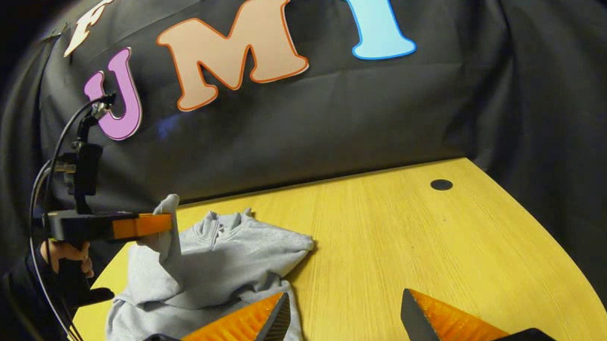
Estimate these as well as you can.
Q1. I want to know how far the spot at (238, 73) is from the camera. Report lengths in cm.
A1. 57.3 cm

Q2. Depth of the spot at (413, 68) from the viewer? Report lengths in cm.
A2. 52.5 cm

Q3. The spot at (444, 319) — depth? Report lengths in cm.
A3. 8.2 cm

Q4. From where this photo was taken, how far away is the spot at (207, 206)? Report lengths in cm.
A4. 74.1 cm

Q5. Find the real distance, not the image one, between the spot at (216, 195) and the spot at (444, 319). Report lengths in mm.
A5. 769 mm

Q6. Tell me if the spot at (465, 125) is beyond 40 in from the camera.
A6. no

